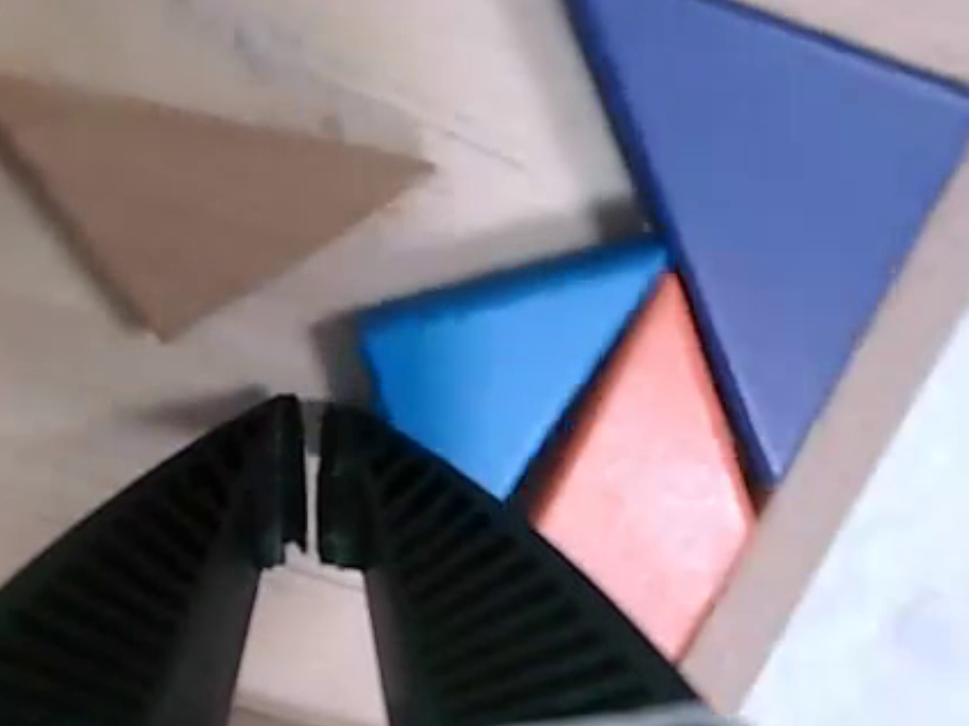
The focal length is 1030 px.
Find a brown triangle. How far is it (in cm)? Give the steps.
Location: (187, 182)
Endpoints: (154, 334), (198, 113)
Span in the image = √((198 − 154)² + (334 − 113)²) = 225 px
Real span ≈ 2.4 cm
Depth = focal length × real span ÷ span in the image = 1030 × 2.4 ÷ 225 = 11.0 cm
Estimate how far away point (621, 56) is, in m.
0.105
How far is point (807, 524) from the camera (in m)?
0.120
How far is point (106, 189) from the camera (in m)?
0.107
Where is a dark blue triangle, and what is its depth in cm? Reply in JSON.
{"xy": [781, 150], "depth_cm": 10.7}
